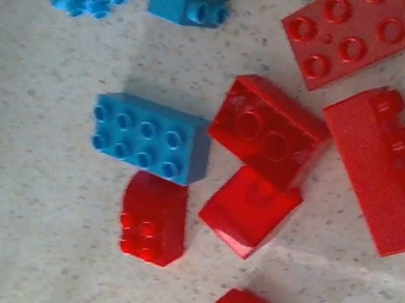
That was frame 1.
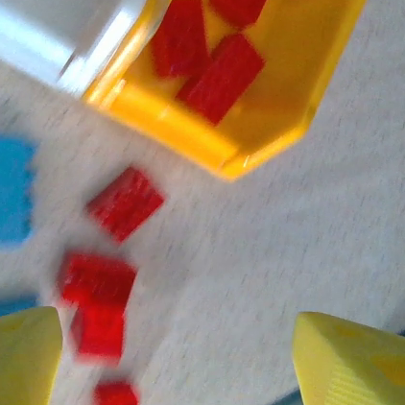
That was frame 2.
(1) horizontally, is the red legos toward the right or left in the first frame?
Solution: right
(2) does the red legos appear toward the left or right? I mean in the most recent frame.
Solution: left
